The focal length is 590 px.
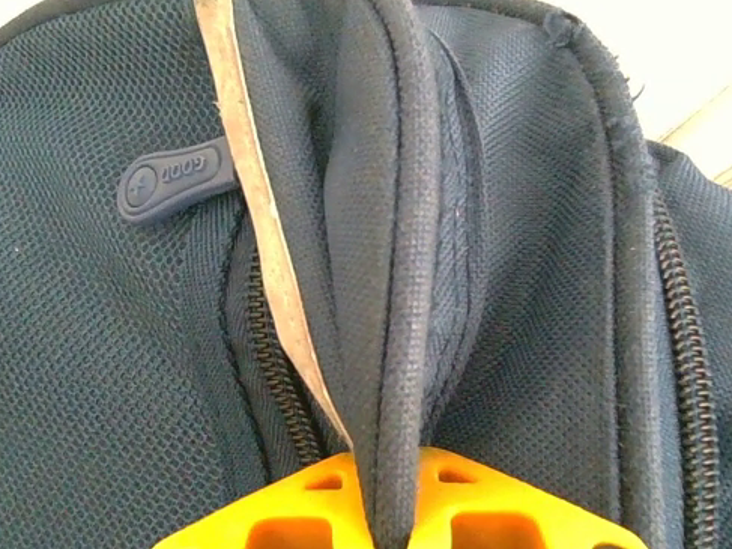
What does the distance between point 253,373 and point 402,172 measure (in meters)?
0.048

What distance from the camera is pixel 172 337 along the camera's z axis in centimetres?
11.2

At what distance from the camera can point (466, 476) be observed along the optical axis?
0.264 feet

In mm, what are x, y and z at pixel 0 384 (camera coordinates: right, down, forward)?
(-74, 22, 121)

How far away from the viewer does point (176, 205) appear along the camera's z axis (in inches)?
4.26

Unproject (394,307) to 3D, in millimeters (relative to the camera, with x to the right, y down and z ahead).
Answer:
(4, 4, 72)

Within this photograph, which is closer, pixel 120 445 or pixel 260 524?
pixel 260 524

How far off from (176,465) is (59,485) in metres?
0.026

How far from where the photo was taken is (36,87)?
0.411ft

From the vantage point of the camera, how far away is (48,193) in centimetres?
12.2

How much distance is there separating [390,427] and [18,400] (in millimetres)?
88

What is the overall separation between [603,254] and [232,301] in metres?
0.063

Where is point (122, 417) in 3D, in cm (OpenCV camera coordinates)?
(-4.6, 2.7, 11.3)

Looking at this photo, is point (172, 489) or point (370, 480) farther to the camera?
point (172, 489)

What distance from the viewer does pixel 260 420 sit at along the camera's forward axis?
10.5cm

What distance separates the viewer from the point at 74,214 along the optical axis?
120mm

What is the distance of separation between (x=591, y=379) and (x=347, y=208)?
0.146ft

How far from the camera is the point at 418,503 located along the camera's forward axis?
0.235 feet

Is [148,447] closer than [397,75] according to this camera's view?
No

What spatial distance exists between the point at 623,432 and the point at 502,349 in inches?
0.95

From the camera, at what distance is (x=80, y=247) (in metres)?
0.119
